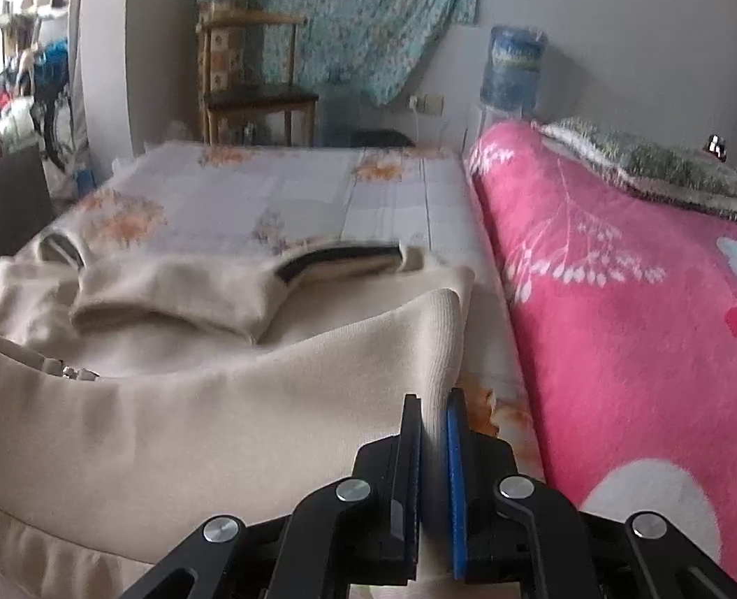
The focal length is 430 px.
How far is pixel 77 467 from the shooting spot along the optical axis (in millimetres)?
186

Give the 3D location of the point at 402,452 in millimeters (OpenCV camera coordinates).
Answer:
(7, 34, 91)

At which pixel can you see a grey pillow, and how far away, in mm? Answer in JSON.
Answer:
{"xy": [666, 169], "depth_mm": 594}

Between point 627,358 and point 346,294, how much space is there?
23.3 centimetres

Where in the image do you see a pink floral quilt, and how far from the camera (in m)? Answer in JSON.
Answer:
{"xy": [680, 372], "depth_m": 0.271}

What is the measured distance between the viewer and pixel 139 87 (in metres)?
1.51

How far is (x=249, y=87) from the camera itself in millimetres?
1569

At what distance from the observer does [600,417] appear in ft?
0.82

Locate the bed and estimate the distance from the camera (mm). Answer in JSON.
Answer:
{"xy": [268, 197], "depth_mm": 564}

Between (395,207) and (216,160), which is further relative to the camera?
(216,160)

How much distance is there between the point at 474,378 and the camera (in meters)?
0.29

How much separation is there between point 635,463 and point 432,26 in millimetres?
1997

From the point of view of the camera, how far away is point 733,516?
6.50 inches

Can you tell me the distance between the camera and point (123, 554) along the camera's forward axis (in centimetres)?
16.6

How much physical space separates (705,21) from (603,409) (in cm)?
235.4

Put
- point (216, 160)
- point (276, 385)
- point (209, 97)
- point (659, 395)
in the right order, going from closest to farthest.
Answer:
1. point (276, 385)
2. point (659, 395)
3. point (216, 160)
4. point (209, 97)

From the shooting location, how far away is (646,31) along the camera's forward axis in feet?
4.81

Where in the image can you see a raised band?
(52, 421)

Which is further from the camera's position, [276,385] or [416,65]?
[416,65]

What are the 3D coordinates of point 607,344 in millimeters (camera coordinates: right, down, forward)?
(186, 36, 299)

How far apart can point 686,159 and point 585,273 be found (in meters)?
0.54
